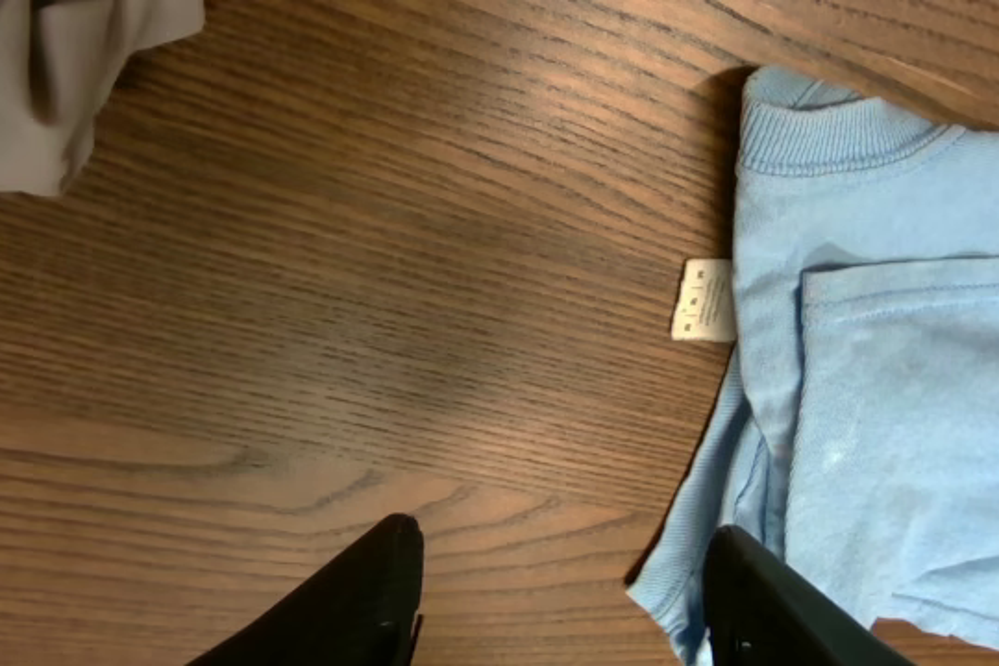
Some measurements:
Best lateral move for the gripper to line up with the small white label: right.
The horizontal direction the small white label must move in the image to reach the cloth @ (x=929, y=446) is right.
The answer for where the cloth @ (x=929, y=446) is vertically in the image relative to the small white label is down.
